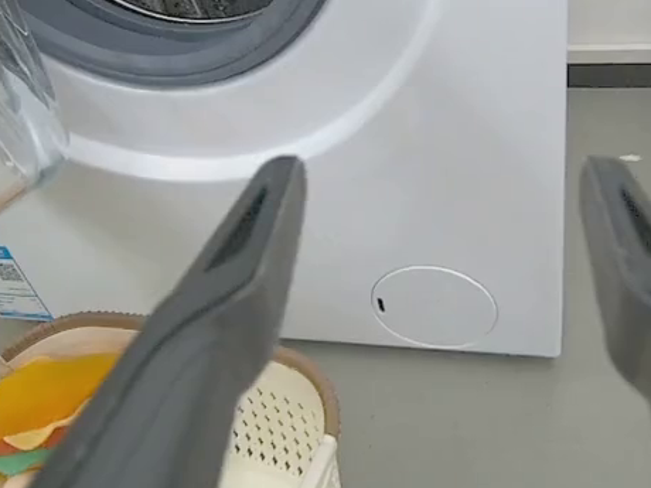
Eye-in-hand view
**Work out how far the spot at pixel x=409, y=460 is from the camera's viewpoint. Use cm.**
about 63.1 cm

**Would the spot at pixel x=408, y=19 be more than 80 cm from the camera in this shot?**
no

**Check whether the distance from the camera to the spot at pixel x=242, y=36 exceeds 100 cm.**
no

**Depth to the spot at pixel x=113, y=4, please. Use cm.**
about 60.0 cm

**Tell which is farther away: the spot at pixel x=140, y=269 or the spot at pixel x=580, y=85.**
the spot at pixel x=580, y=85

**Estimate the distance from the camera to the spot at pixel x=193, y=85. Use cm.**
about 54.6 cm

